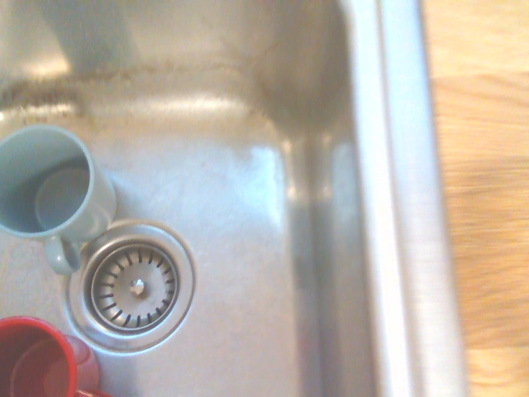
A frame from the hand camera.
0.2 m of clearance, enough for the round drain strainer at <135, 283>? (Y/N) Y
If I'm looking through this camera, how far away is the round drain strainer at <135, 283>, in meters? 0.463
